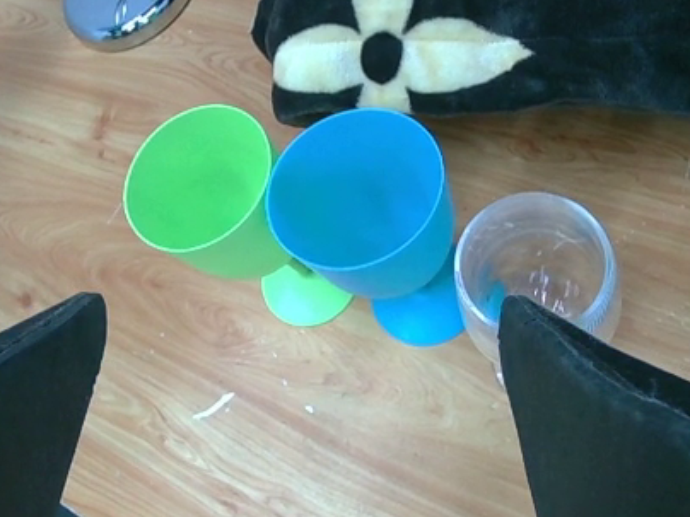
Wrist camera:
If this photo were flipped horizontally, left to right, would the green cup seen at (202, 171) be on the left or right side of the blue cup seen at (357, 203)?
right
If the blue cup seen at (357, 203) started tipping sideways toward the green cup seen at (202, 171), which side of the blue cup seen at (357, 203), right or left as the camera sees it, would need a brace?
left
